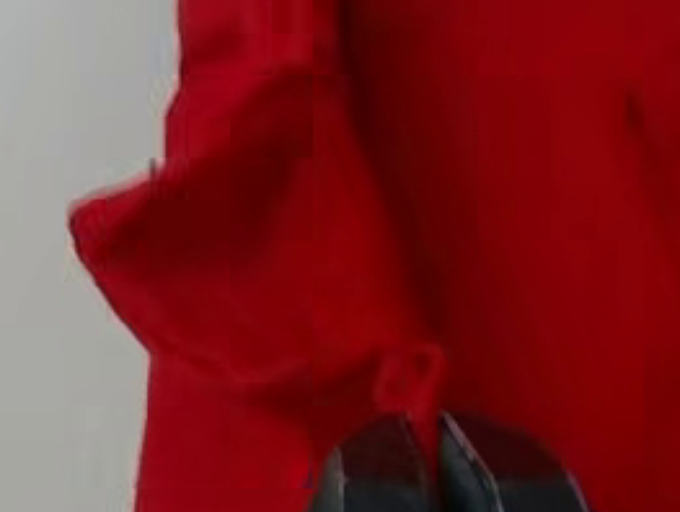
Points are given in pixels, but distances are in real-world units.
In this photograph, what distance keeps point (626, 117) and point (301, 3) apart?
0.223 ft

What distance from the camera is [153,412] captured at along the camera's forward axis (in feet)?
0.512

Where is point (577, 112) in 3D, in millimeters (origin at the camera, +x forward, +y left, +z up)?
(147, -33, 20)

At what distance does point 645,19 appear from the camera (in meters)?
0.147

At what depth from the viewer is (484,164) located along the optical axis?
0.500ft

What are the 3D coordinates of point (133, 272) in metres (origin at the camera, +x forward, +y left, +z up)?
(0.161, 0.033, -0.003)

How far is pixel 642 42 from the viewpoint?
145mm

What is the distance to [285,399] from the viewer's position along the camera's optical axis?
0.439 feet

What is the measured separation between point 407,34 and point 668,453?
91 millimetres

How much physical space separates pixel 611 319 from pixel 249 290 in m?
0.053

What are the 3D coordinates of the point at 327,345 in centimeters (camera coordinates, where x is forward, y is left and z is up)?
(13.5, 0.2, -1.2)

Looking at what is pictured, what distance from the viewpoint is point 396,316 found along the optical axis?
134 mm

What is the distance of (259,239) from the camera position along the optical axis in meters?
0.157

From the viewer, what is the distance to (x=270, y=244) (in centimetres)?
15.6

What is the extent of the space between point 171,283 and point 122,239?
0.013 meters

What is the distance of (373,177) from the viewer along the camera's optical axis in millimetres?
160
